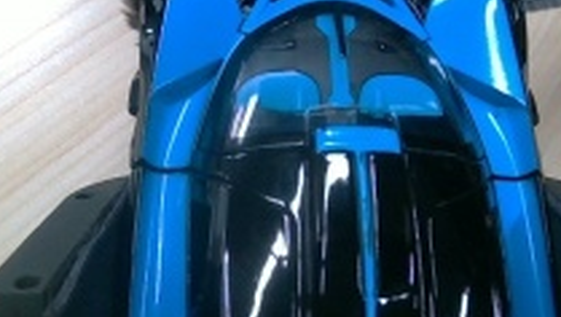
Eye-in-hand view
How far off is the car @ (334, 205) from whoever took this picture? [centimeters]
Its depth is about 7.4 cm.

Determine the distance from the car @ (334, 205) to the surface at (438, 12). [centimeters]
About 3.9 cm.

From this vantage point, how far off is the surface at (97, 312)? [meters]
Around 0.075 m.

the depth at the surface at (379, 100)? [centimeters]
That's 8.3 cm.

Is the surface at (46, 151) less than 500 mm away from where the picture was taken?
Yep.

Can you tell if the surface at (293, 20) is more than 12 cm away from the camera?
Nope.

